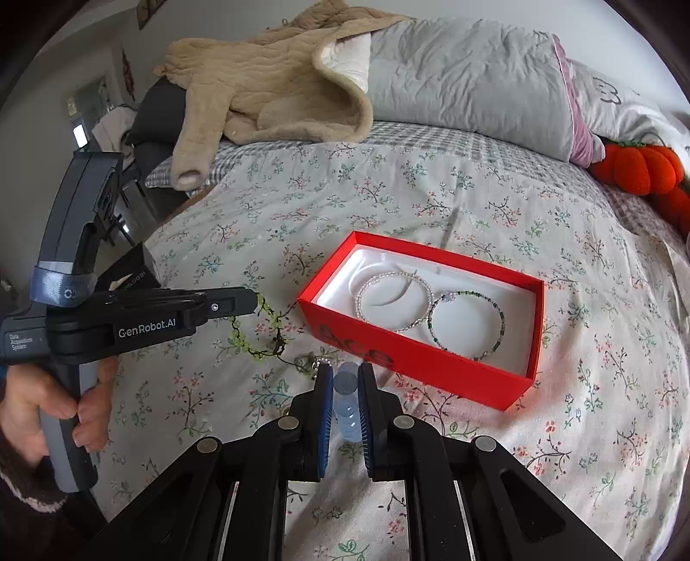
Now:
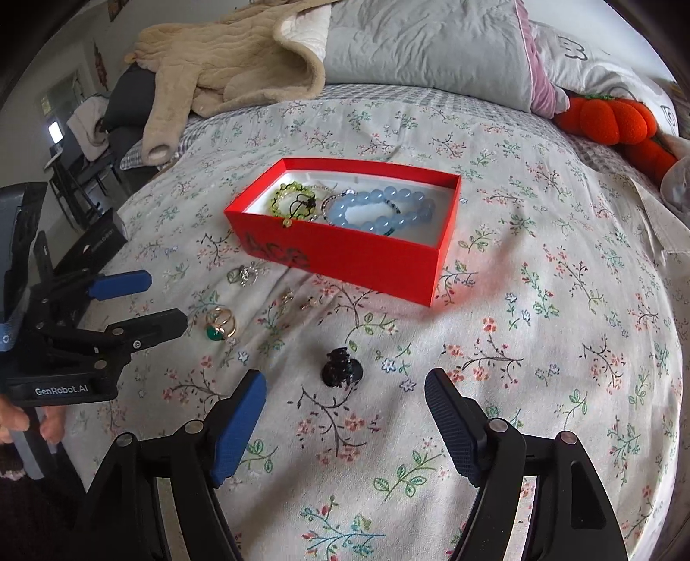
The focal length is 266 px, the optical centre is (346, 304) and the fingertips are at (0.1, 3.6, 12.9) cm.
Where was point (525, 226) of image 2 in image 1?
[581, 317]
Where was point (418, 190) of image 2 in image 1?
[502, 292]
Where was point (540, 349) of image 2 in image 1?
[585, 441]
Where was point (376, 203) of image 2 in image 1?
[463, 306]
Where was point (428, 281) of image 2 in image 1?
[513, 397]
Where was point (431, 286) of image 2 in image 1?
[514, 400]
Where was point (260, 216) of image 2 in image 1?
[342, 315]
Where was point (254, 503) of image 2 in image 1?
out of view
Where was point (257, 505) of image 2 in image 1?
out of view
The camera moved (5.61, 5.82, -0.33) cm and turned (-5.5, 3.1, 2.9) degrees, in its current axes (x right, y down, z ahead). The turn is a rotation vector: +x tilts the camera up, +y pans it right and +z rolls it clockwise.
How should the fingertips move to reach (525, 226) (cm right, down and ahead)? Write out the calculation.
Same point in image 1: (581, 317)
Lens distortion: too large to triangulate
Estimated depth ≈ 21.0 cm
Right of the camera ≈ 17.5 cm
Down from the camera ≈ -7.6 cm
From the fingertips = (right, down, depth) - fingertips = (17.5, -7.6, 21.0) - (0.1, 3.6, 12.9) = (17.4, -11.2, 8.1) cm
Between the fingers? no
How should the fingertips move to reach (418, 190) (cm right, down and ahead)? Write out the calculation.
Same point in image 1: (502, 292)
Lens distortion: too large to triangulate
Estimated depth ≈ 19.4 cm
Right of the camera ≈ 5.8 cm
Down from the camera ≈ -9.1 cm
From the fingertips = (right, down, depth) - fingertips = (5.8, -9.1, 19.4) - (0.1, 3.6, 12.9) = (5.7, -12.7, 6.5) cm
Between the fingers? no
